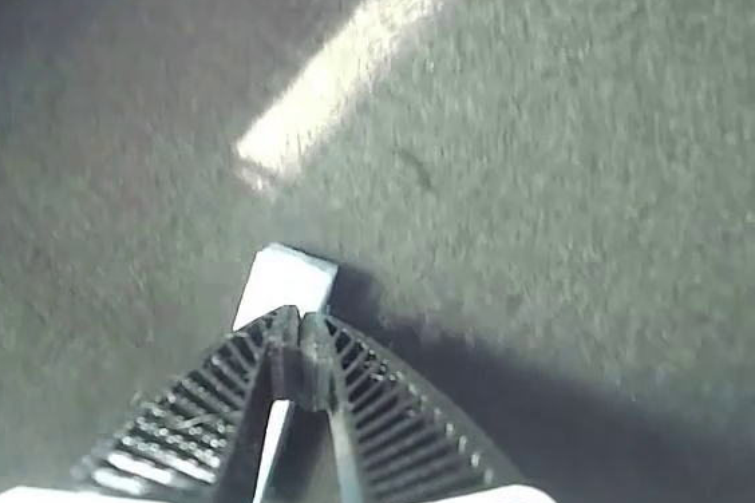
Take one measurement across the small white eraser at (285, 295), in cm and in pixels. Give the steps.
Physical size ≈ 2.0 cm
Edge pixels: (247, 283), (322, 308)
Size in pixels = √((322 − 247)² + (308 − 283)²) = 79 px
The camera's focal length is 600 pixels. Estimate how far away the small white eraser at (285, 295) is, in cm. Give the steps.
Depth = focal length × physical size ÷ size in pixels = 600 × 2.0 ÷ 79 = 15.2 cm
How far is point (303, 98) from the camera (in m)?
0.144
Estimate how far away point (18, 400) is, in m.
0.169
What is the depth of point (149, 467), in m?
0.087
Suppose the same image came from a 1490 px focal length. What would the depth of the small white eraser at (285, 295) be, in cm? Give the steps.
Depth = focal length × physical size ÷ size in pixels = 1490 × 2.0 ÷ 79 = 37.7 cm
